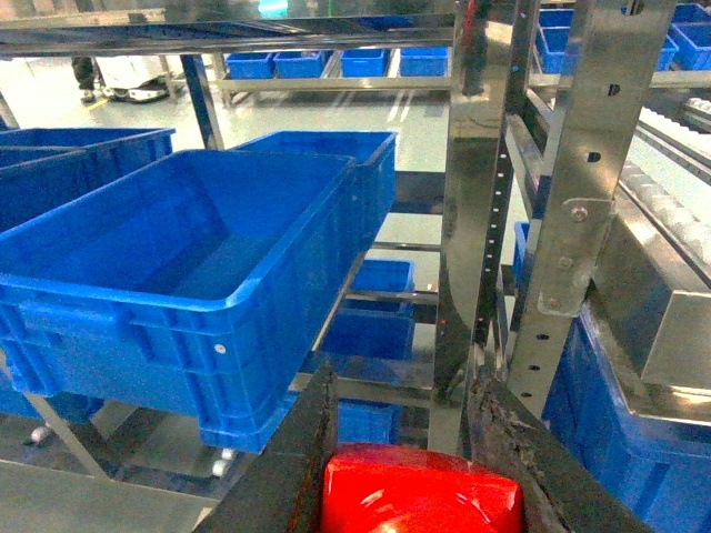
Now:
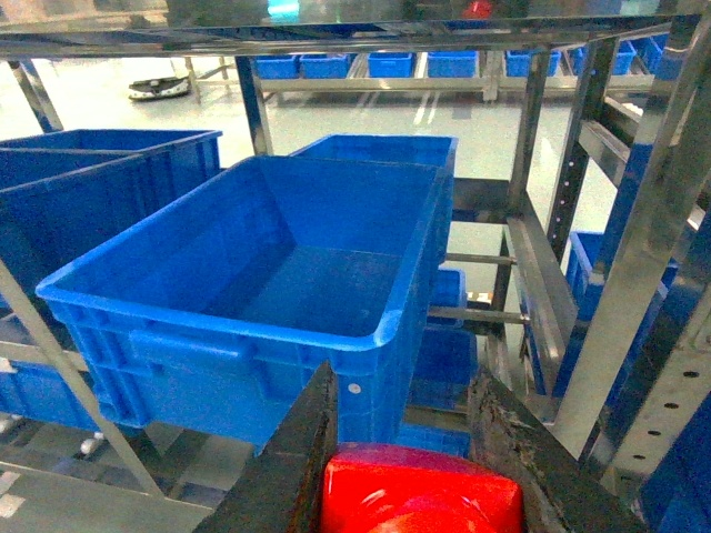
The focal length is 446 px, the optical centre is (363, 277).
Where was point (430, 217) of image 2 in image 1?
[324, 201]
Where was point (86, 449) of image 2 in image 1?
[36, 437]
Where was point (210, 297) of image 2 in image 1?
[138, 282]
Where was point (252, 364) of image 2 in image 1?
[130, 329]
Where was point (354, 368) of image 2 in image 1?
[215, 328]
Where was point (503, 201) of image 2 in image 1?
[444, 192]
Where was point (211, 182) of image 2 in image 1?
[137, 173]
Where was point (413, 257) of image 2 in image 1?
[293, 234]
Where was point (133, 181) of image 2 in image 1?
[77, 176]
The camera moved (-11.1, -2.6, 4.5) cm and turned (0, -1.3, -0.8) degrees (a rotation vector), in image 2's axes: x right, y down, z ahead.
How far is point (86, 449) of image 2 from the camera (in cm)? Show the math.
Match in image 1: (36, 437)
Lens distortion: small
With the camera's turn undone = (36, 437) rotated by (0, 1.3, 0.8) degrees = (49, 430)
Parallax in x = 49 - 86 = -37 px
Pixels from centre = 49 - 363 = -314 px
Depth = (focal length * move right - pixels from centre * move ahead) / parallax = (446 * (-11.1) - (-314) * 4.5) / (-37) = (-4950.6 - (-1413)) / (-37) = -3537.6 / (-37) = 95.6 cm
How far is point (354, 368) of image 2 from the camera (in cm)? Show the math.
Match in image 1: (215, 328)
Lens distortion: small
With the camera's turn undone = (215, 328) rotated by (0, 1.3, 0.8) degrees = (225, 326)
Parallax in x = 225 - 354 = -129 px
Pixels from centre = 225 - 363 = -138 px
Depth = (focal length * move right - pixels from centre * move ahead) / parallax = (446 * (-11.1) - (-138) * 4.5) / (-129) = (-4950.6 - (-621)) / (-129) = -4329.6 / (-129) = 33.6 cm
